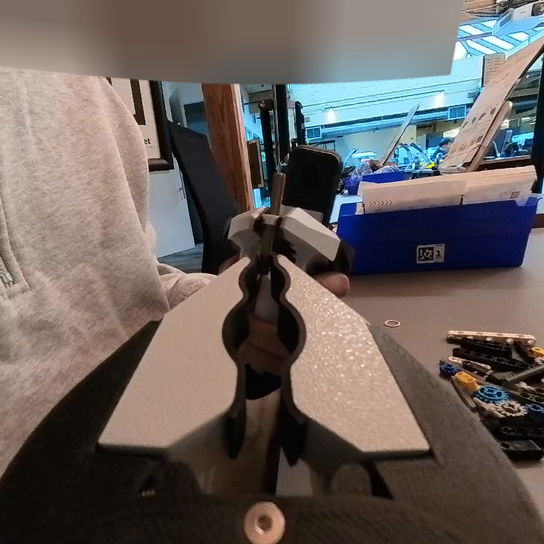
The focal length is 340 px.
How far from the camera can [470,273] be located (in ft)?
1.75

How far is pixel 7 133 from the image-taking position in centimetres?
18.1

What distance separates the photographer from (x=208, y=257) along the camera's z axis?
1.19m

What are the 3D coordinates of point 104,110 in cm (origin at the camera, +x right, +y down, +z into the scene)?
(-12.6, -12.2, 26.3)

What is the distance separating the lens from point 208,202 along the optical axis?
4.029ft

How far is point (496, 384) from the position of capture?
0.26m

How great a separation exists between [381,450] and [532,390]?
0.839 feet

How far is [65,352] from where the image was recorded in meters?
0.19

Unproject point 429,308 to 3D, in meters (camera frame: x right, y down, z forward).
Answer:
(0.194, 0.046, 0.425)

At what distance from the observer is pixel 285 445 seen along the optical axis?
9.14 inches

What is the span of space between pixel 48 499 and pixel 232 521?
0.03m

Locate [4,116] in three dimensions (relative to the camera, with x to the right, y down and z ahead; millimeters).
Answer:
(-140, -82, 181)

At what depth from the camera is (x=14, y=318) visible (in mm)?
167

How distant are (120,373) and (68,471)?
0.02 metres

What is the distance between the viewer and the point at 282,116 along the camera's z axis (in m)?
0.80
